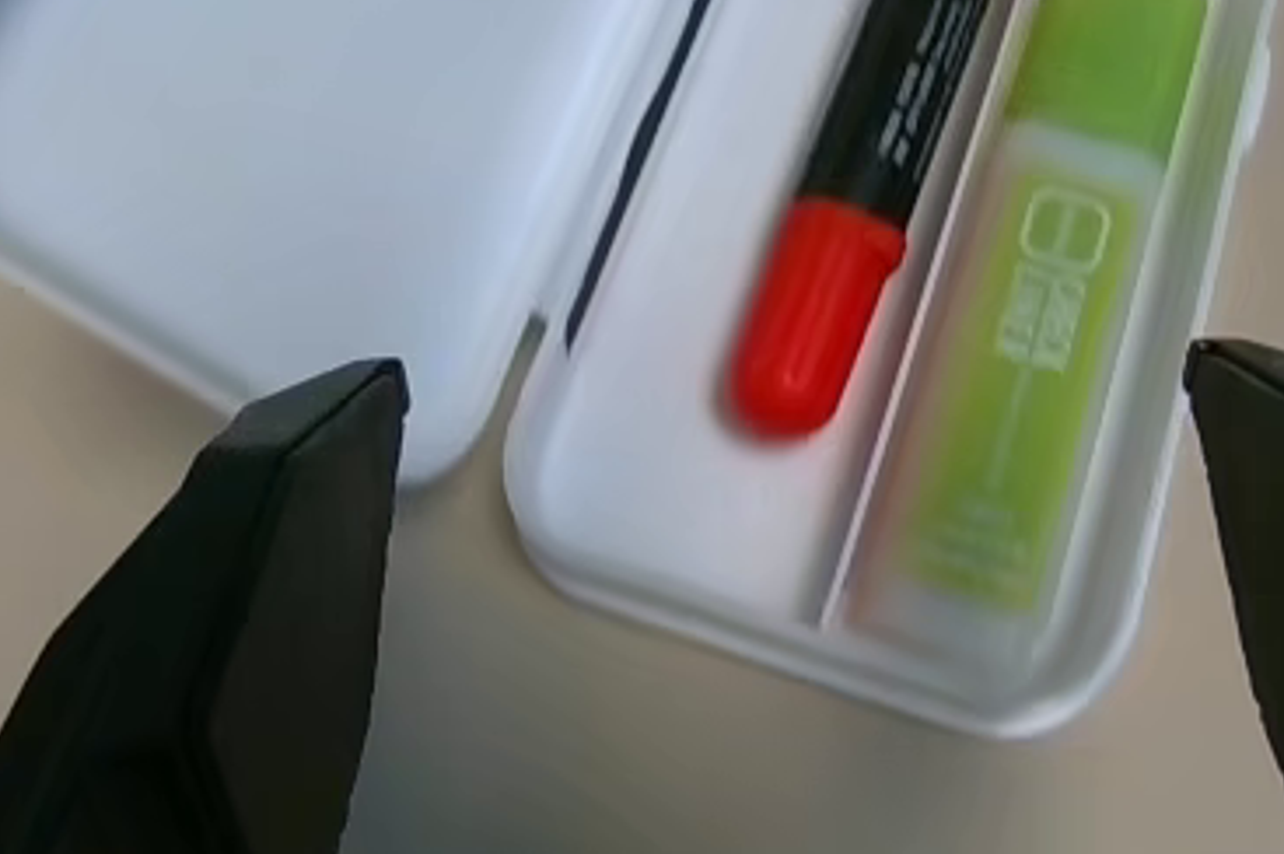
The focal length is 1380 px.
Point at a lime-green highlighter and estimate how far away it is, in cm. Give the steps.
Pixel: (1019, 358)
Edge pixels: (949, 280), (1125, 328)
Size in the image = √((1125 - 949)² + (328 - 280)²) = 182 px
Actual size ≈ 2.6 cm
Depth = focal length · actual size / size in the image = 1380 · 2.6 / 182 = 19.7 cm
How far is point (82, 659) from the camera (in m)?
0.08
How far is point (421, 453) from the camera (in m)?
0.18
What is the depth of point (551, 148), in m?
0.20
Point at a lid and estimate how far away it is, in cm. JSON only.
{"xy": [264, 47], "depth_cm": 15.6}
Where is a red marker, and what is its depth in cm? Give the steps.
Pixel: (841, 246)
Edge pixels: (844, 72), (945, 111)
Size in the image = √((945 - 844)² + (111 - 72)²) = 108 px
Actual size ≈ 1.6 cm
Depth = focal length · actual size / size in the image = 1380 · 1.6 / 108 = 20.4 cm
